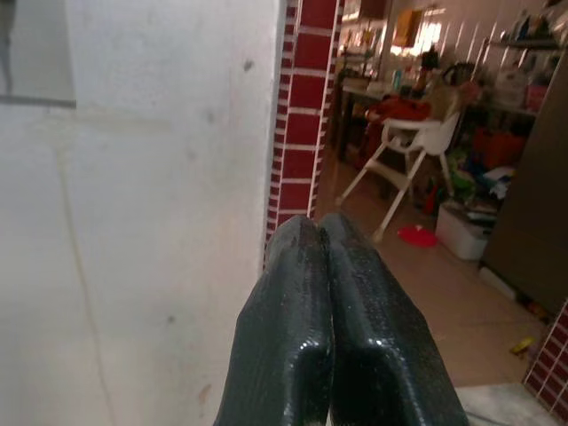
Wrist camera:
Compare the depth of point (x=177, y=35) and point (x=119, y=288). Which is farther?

point (x=119, y=288)

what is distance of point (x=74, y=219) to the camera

0.550 metres

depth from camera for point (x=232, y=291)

0.654 metres

